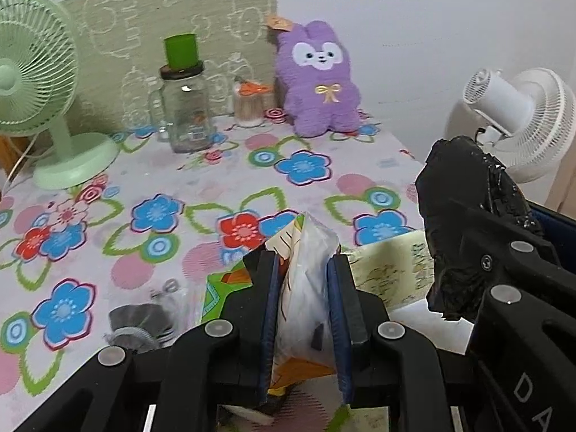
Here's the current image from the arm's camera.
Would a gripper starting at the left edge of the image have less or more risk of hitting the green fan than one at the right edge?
more
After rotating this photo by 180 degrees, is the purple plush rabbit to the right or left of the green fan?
left
